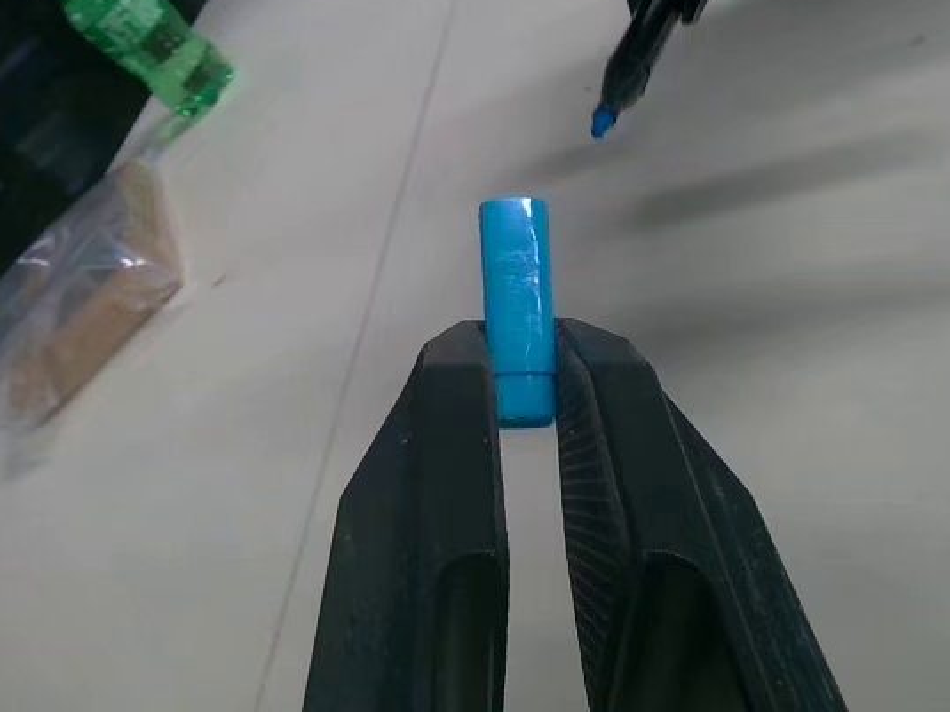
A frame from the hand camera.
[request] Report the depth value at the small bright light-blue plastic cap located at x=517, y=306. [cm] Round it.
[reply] About 10 cm.
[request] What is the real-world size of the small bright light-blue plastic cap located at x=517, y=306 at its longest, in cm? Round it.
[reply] About 3 cm.
